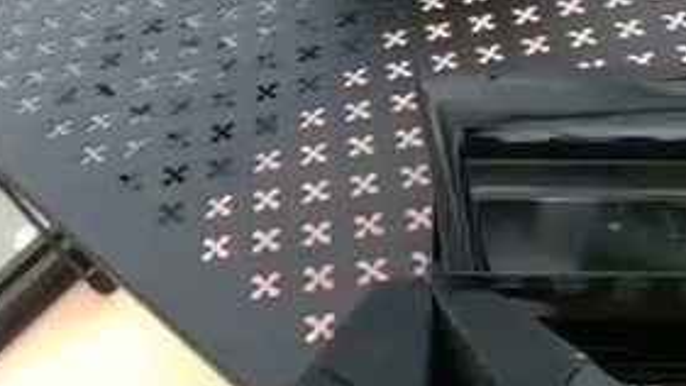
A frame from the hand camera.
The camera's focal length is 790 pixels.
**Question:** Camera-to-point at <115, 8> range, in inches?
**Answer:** I'd estimate 9.5 inches.

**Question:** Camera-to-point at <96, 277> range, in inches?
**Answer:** I'd estimate 15.0 inches.

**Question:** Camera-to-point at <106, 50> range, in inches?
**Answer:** I'd estimate 9.0 inches.

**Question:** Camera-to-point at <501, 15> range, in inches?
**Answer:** I'd estimate 8.1 inches.

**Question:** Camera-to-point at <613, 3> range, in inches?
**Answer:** I'd estimate 7.8 inches.

